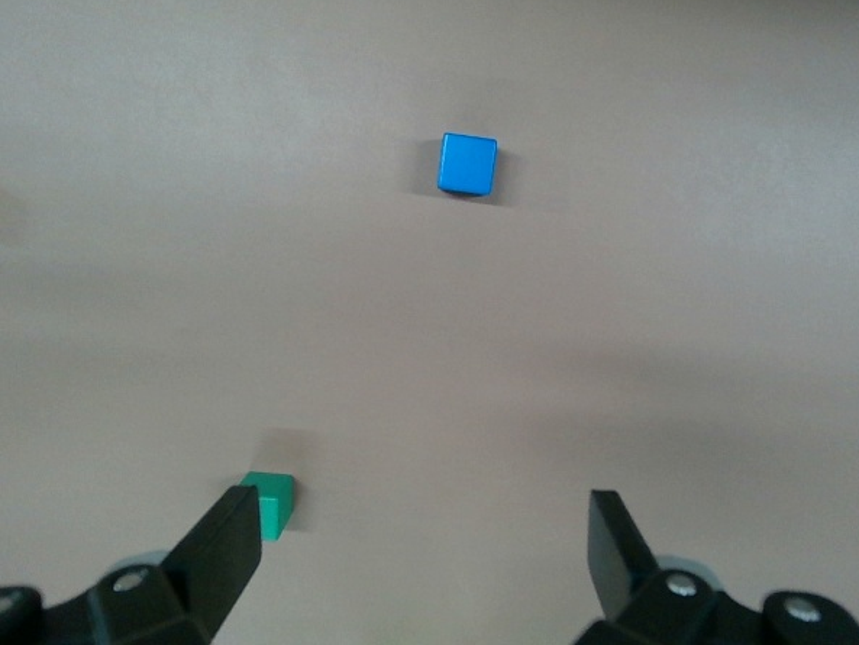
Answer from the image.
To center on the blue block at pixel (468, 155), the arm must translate right.
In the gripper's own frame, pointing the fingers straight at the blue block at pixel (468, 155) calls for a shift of 1.5 centimetres right and 14.8 centimetres up.
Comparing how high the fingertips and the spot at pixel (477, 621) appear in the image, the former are higher.
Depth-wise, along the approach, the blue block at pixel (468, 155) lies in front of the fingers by 36.0 centimetres.
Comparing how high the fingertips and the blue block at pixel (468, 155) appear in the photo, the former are lower.
